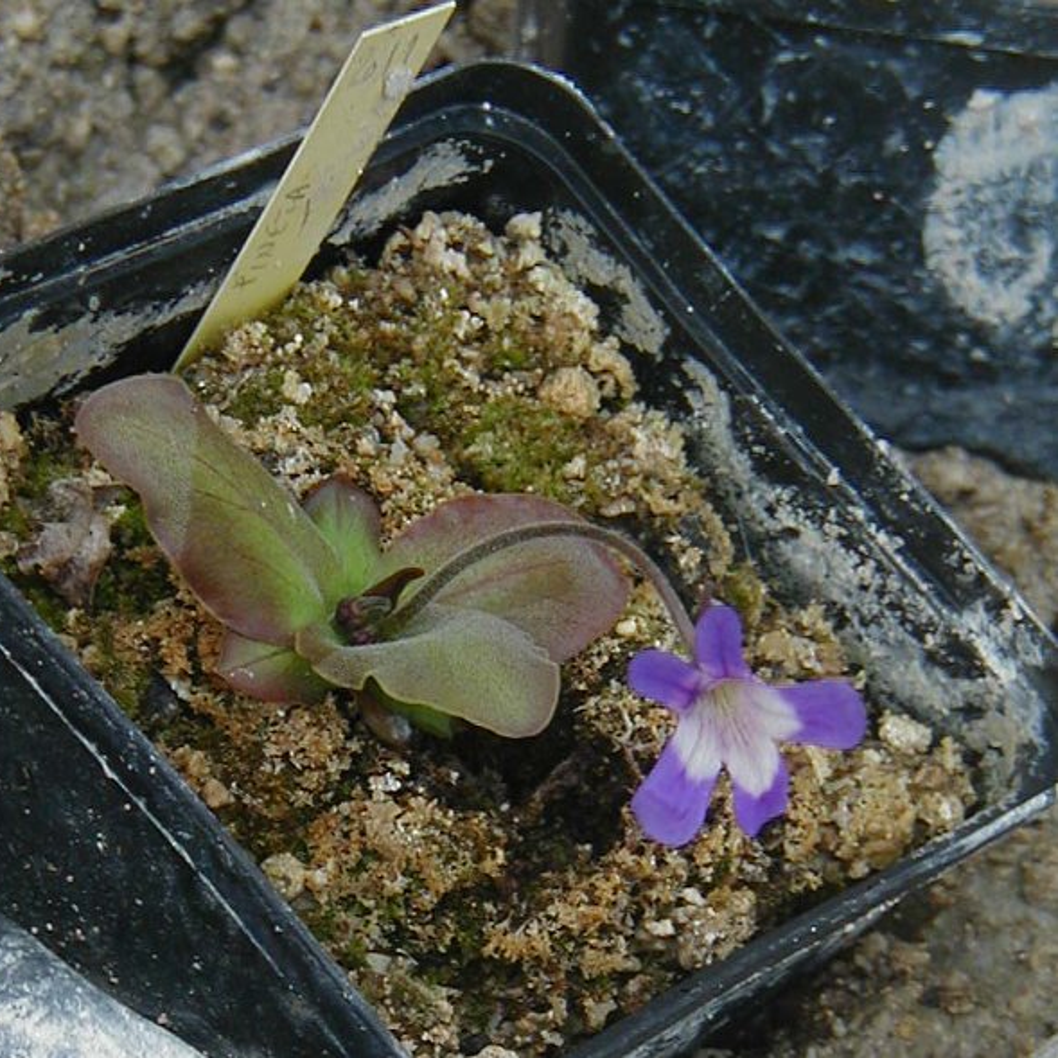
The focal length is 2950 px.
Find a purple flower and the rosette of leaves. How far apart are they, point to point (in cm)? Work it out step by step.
Purple flower: pixel (731, 730), depth ≈ 22.7 cm
Rosette of leaves: pixel (351, 586), depth ≈ 24.4 cm
Difference in the image plane ≈ 3.2 cm
Depth difference = 24.4 - 22.7 = 1.7 cm
Total distance = sqrt(difference in the image plane^2 + depth difference^2) = sqrt(3.2^2 + 1.7^2) = 3.6 cm
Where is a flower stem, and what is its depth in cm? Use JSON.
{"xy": [537, 536], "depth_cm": 23.9}
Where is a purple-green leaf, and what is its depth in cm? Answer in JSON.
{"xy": [212, 509], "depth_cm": 23.5}
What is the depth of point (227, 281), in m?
0.248
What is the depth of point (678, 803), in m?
0.224
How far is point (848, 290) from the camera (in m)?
0.305
